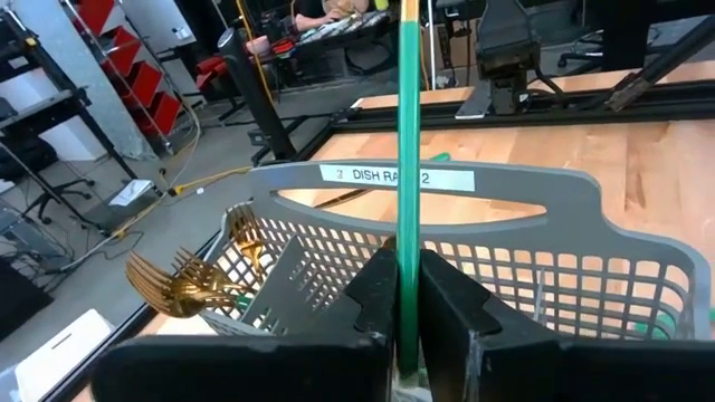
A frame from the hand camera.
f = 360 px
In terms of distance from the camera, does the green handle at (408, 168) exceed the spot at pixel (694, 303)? no
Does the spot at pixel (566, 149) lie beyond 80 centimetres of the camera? no
